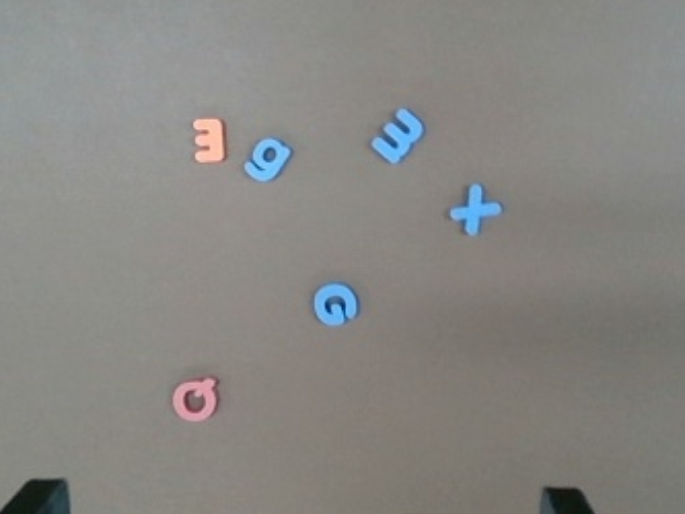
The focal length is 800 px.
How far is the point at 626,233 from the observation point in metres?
0.602

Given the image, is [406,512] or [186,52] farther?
[406,512]

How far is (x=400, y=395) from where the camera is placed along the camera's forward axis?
2.055ft

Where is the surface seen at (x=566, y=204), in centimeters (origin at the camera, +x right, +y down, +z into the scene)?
(17.0, -4.0, 60.0)

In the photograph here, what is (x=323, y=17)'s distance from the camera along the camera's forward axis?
0.581 m

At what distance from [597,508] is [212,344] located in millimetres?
332

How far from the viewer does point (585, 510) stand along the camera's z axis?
0.455 feet

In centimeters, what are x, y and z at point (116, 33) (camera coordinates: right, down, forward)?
(-16.7, -16.6, 58.6)

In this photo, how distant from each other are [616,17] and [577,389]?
0.285m

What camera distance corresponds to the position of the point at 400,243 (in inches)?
23.89

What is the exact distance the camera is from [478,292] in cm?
61.2

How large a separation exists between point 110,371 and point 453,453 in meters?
0.276

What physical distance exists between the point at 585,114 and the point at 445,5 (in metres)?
0.132

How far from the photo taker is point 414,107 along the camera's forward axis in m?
0.590

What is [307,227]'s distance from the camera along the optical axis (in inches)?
23.87

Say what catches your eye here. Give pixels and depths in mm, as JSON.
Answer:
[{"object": "blue letters", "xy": [398, 136], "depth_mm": 588}]

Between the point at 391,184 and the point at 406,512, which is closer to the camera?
the point at 391,184
